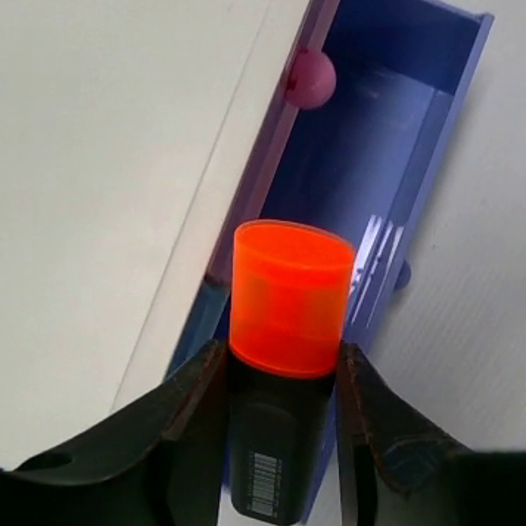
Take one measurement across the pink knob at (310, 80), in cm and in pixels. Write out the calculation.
Real span ≈ 1.8 cm
Opposite edges: (310, 50), (310, 108)
Span in the image = 108 - 50 = 58 px
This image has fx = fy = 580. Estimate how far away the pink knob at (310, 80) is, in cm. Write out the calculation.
Distance from the camera = focal length · real span / span in the image = 580 · 1.8 / 58 = 18.0 cm
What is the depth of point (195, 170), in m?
0.15
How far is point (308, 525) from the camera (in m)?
0.30
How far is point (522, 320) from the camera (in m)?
0.31
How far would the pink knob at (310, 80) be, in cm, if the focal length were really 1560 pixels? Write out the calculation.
Distance from the camera = focal length · real span / span in the image = 1560 · 1.8 / 58 = 48.4 cm
